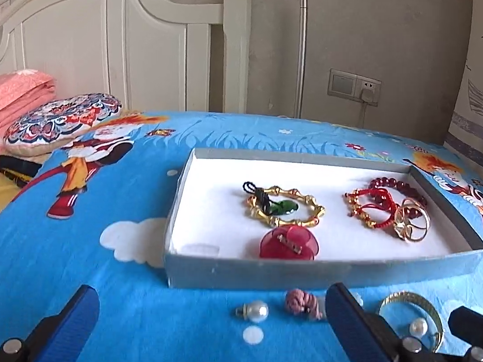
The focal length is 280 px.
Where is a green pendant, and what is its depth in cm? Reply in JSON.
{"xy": [285, 206], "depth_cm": 24.8}
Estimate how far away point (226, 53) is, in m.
0.738
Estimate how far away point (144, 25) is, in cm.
76.6
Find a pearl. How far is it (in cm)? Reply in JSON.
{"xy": [257, 311], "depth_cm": 15.7}
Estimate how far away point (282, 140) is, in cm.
42.1
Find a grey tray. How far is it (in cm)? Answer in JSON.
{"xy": [321, 270], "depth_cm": 16.5}
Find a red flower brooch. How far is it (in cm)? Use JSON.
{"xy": [288, 245], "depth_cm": 18.4}
